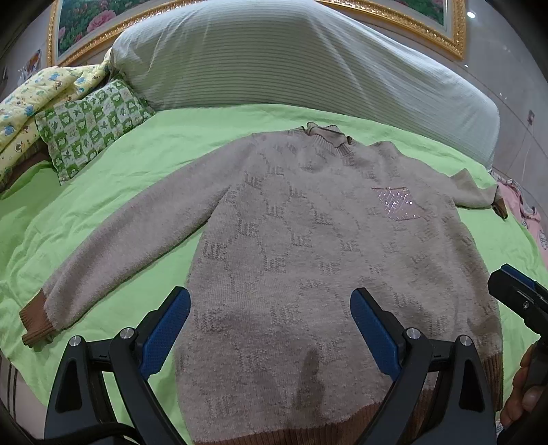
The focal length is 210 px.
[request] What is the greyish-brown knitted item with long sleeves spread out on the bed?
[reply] A sweater
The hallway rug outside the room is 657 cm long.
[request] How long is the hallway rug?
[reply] 657 cm
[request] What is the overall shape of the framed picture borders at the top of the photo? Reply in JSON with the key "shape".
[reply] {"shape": "rectangular"}
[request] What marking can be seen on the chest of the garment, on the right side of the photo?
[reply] It has a small patch of shiny, light-coloured dots below a dark line.
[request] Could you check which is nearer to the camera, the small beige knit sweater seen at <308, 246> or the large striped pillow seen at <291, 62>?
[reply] The small beige knit sweater
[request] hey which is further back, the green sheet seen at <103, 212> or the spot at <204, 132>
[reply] The spot at <204, 132>
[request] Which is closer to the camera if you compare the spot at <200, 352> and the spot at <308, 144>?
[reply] The spot at <200, 352>
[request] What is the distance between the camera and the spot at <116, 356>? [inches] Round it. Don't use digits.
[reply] Two inches
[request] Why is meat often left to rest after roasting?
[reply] Resting helps the meat hold on to its juices when it is cut.
